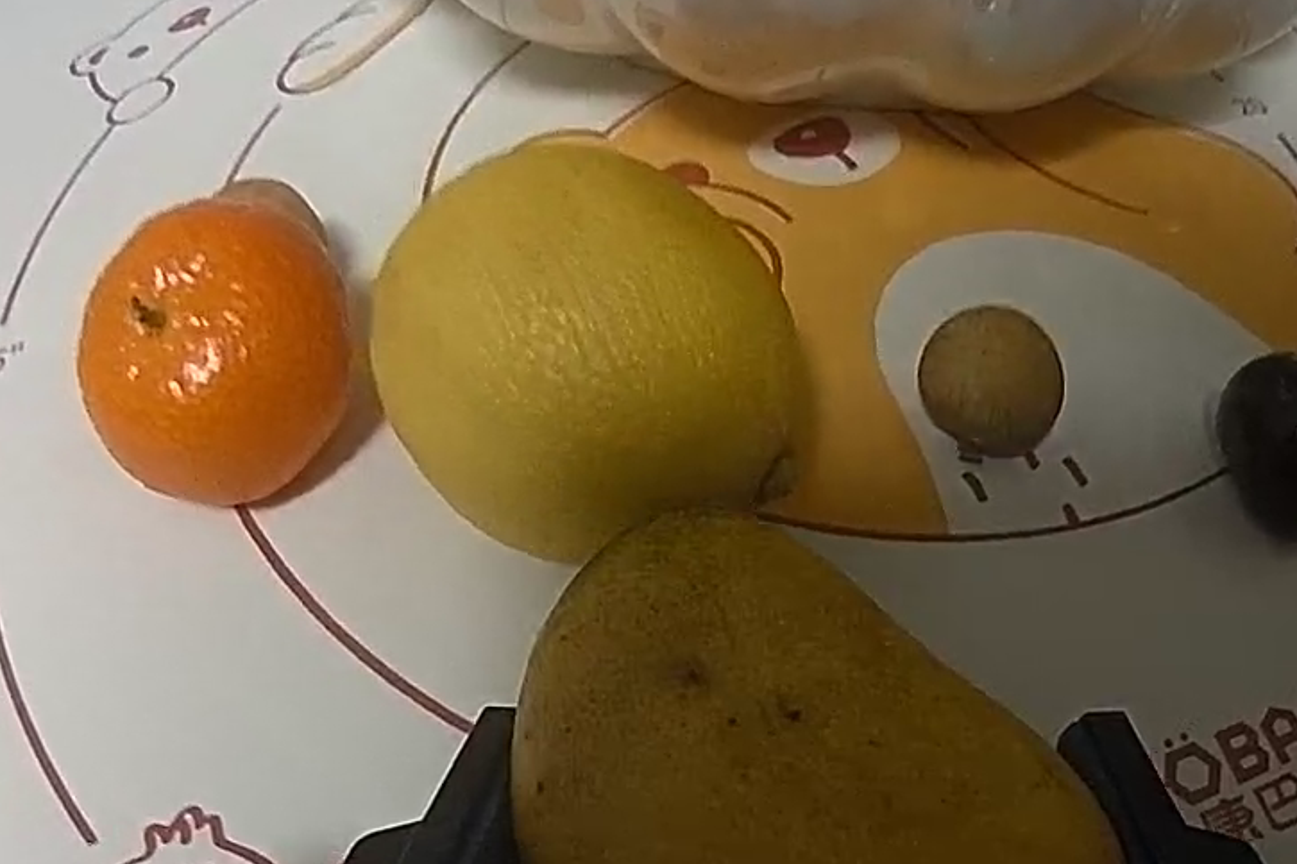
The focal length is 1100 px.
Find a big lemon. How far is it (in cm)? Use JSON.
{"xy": [580, 346], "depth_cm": 12.5}
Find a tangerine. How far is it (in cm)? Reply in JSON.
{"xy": [211, 330], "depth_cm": 13.9}
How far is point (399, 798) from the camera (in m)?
0.136
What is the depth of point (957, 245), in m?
0.209
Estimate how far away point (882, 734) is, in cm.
9.4
